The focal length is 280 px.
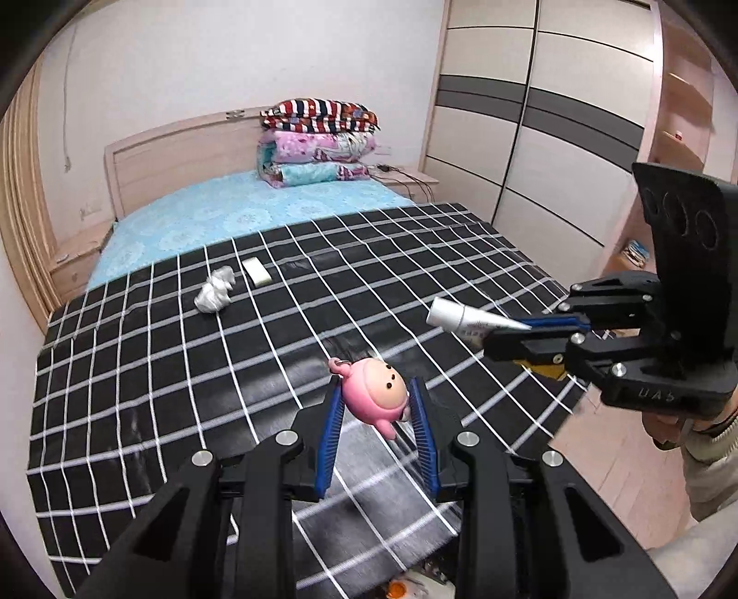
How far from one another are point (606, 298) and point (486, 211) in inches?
80.95

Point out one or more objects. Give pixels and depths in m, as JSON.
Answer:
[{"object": "blue sheet", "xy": [240, 212], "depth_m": 1.107}, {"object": "crumpled white tissue", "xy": [215, 293], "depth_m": 0.291}, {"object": "nightstand", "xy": [406, 178], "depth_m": 1.922}, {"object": "black checked cover", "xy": [185, 369], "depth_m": 0.241}, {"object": "wardrobe", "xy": [554, 138], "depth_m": 1.243}, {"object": "small white flat packet", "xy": [257, 272], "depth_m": 0.355}]

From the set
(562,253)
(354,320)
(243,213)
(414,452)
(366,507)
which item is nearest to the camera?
(366,507)

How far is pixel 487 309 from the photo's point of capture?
1.210ft

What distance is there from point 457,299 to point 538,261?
1.66m

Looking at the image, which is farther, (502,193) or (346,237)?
(502,193)

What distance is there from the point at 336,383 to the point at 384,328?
8.35 inches

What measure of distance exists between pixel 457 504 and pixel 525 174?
1.96 metres

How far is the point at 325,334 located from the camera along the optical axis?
0.30m

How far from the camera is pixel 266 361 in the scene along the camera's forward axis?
268mm

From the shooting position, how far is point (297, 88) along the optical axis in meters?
1.37

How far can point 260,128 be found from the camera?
4.704ft

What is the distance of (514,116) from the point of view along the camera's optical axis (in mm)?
1388

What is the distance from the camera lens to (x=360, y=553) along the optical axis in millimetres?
152

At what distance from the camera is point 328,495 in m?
0.18

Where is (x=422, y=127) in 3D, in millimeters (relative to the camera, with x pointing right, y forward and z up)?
(391, 2030, 1616)

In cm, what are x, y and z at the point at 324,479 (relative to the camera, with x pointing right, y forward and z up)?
(-1.5, 7.1, -4.7)

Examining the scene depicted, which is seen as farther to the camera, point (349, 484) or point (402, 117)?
point (402, 117)
